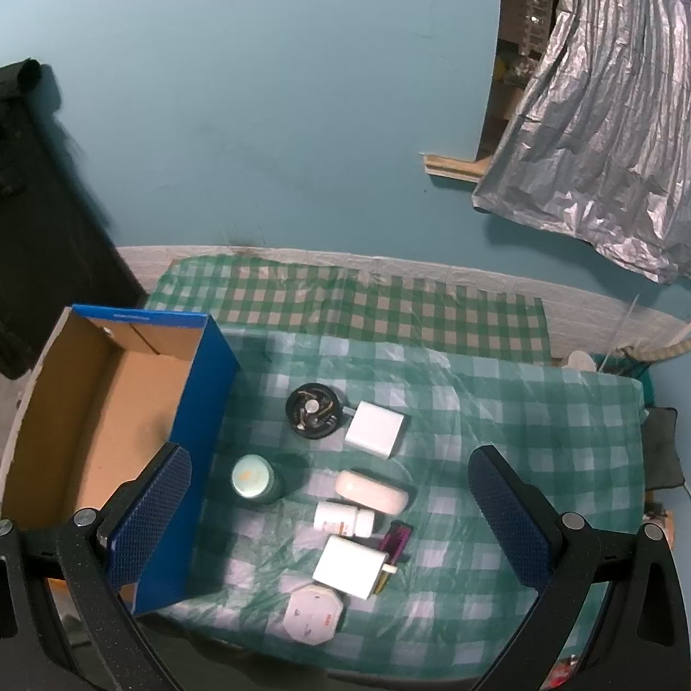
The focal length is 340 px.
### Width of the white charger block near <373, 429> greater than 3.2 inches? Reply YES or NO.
NO

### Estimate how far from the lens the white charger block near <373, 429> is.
I'd estimate 0.340 meters.

